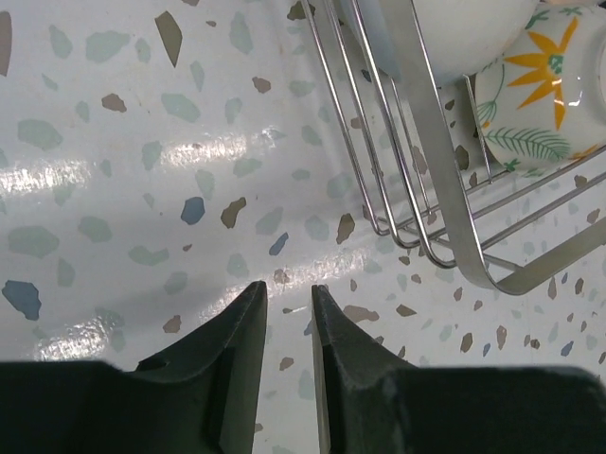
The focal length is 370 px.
- Say whether the spot at [41, 87] is located less than 120 millimeters from the camera that shot this.
A. Yes
B. No
- B.
- Check which of the spot at [385, 80] and the spot at [57, 195] is farther from the camera.
A. the spot at [57, 195]
B. the spot at [385, 80]
- B.
- Tell me how far into the scene the spot at [280, 414] sits, measured from the camera.
A. 356 millimeters
B. 233 millimeters
- B.
- Please report the distance between the lens and the spot at [352, 151].
A. 359 millimeters
B. 235 millimeters
C. 548 millimeters
- B.
- How far into the scene is the spot at [253, 279], counting from the camera?
A. 348 millimeters
B. 220 millimeters
- B.
- how far apart the spot at [352, 151] and the spot at [280, 414]
A. 173 millimeters
B. 294 millimeters
- A.
